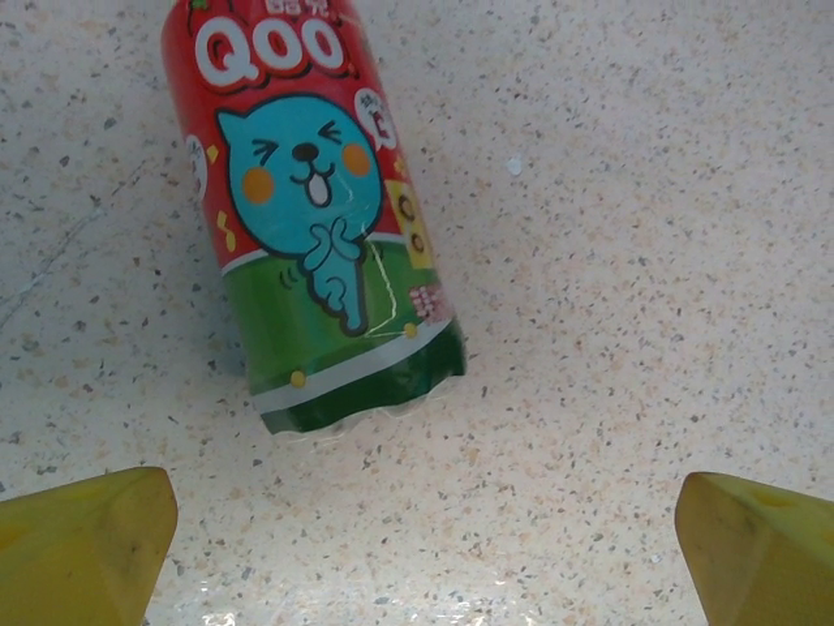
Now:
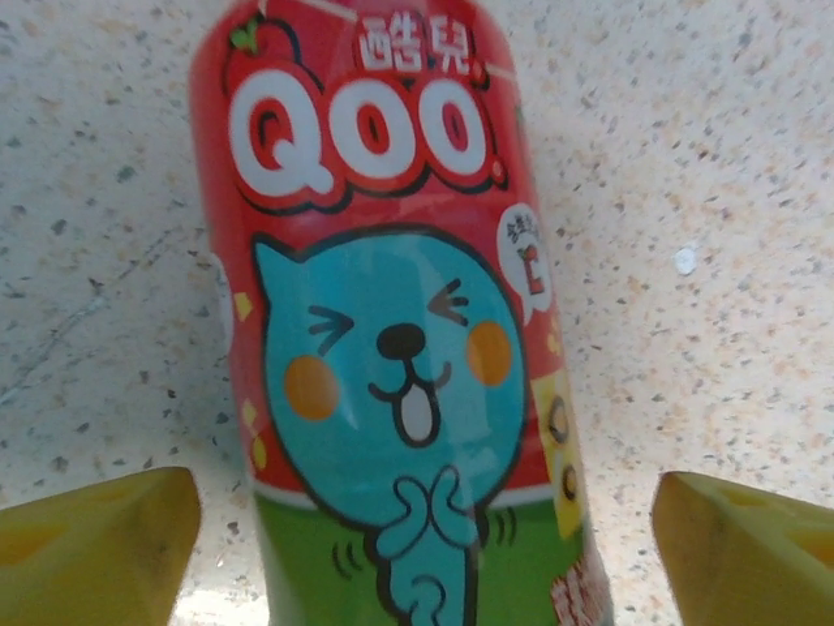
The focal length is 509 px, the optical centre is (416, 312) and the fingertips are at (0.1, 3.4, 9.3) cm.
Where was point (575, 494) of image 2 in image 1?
[422, 251]
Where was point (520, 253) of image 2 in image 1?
[371, 114]
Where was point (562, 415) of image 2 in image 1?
[409, 206]
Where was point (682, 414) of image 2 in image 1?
[527, 270]
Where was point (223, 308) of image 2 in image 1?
[198, 165]
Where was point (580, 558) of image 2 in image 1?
[430, 285]
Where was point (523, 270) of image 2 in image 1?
[373, 123]
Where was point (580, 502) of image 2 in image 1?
[427, 258]
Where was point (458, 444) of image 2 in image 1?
[343, 205]
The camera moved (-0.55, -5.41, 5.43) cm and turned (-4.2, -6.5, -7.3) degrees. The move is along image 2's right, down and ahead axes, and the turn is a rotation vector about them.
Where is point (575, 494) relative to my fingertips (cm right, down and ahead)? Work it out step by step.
In image 1: (422, 251)
Lens distortion: small
With the camera's turn undone = (422, 251) rotated by (4.2, 6.5, 7.3) degrees = (491, 217)
Disparity in y = 217 - 494 = -277 px
Pixels from centre = 217 - 312 = -95 px
Depth = (focal length * move down - pixels from centre * move ahead) / disparity = (509 * (-5.41) - (-95) * 5.43) / (-277) = (-2753.69 - (-515.85)) / (-277) = -2237.84 / (-277) = 8.1 cm
Right of the camera = (x - centre x) * depth / focal length = (575 - 416) * 8.1 / 509 = 2.5 cm
Down from the camera = (y - centre y) * depth / focal length = (494 - 312) * 8.1 / 509 = 2.9 cm
From the fingertips = (right, down, depth) - fingertips = (2.5, 2.9, 8.1) - (0.1, 3.4, 9.3) = (2.4, -0.5, -1.2) cm
Would closing now pinch that exact spot? maybe
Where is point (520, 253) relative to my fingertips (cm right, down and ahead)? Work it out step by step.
In image 1: (371, 114)
Lens distortion: small
With the camera's turn undone = (371, 114) rotated by (4.2, 6.5, 7.3) degrees = (457, 69)
Disparity in y = 69 - 253 = -184 px
Pixels from centre = 69 - 312 = -243 px
Depth = (focal length * move down - pixels from centre * move ahead) / disparity = (509 * (-5.41) - (-243) * 5.43) / (-184) = (-2753.69 - (-1319.49)) / (-184) = -1434.2 / (-184) = 7.8 cm
Right of the camera = (x - centre x) * depth / focal length = (520 - 416) * 7.8 / 509 = 1.6 cm
Down from the camera = (y - centre y) * depth / focal length = (253 - 312) * 7.8 / 509 = -0.9 cm
From the fingertips = (right, down, depth) - fingertips = (1.6, -0.9, 7.8) - (0.1, 3.4, 9.3) = (1.5, -4.3, -1.5) cm
Would closing now pinch that exact spot? no
